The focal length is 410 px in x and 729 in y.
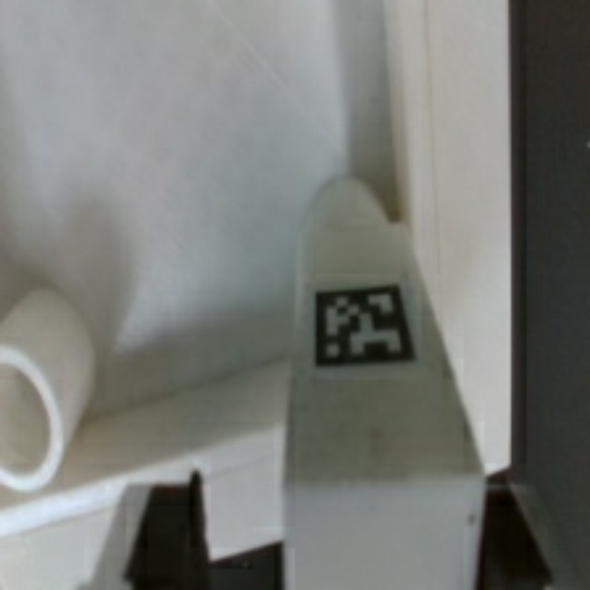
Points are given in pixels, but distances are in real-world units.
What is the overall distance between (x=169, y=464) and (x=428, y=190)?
0.312 ft

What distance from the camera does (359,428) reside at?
0.239ft

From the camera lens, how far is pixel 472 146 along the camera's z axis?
116 millimetres

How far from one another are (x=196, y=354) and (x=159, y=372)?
1.6 centimetres

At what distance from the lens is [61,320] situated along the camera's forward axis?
154 millimetres

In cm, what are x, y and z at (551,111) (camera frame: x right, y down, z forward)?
(8.7, -3.4, 14.3)

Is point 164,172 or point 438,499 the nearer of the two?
point 438,499

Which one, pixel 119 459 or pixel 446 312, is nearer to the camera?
pixel 446 312

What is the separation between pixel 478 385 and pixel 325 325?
0.221 ft

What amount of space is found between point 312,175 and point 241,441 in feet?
0.190

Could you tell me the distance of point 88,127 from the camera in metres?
0.143

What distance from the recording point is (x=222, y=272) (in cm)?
15.5

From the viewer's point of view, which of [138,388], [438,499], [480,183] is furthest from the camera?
[138,388]

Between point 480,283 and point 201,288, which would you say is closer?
point 480,283

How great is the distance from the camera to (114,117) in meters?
0.142

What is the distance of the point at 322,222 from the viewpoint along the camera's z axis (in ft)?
0.442

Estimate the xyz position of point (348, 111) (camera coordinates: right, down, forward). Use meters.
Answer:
(0.017, -0.034, 0.140)

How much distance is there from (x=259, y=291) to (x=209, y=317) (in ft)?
0.067

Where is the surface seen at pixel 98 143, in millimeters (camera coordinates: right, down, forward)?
(-69, -29, 145)

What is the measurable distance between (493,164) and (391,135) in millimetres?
35

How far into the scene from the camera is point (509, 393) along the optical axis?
135 mm

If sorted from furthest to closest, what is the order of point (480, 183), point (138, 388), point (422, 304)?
point (138, 388) → point (480, 183) → point (422, 304)

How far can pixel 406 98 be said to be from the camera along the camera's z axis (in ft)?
0.372
